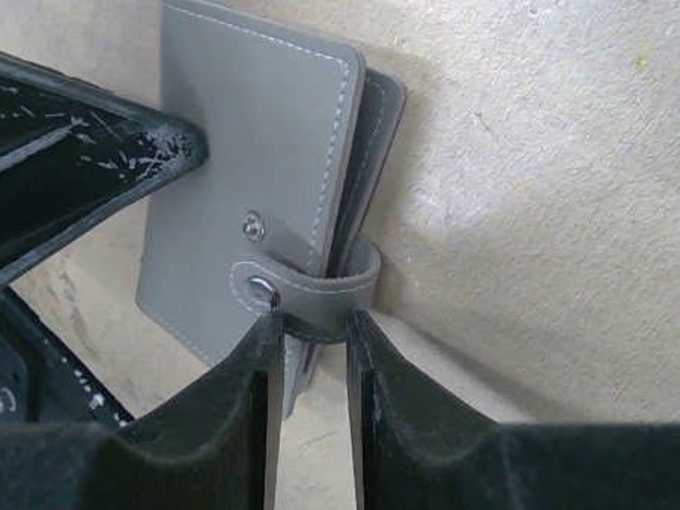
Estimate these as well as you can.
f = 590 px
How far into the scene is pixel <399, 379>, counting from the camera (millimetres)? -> roughly 99 millimetres
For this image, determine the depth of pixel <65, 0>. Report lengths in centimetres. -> roughly 20.8 centimetres
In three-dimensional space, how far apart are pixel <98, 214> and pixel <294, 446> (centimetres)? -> roughly 10.4 centimetres
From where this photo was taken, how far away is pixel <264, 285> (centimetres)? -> roughly 15.1 centimetres
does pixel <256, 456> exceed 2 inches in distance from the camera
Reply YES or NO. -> YES
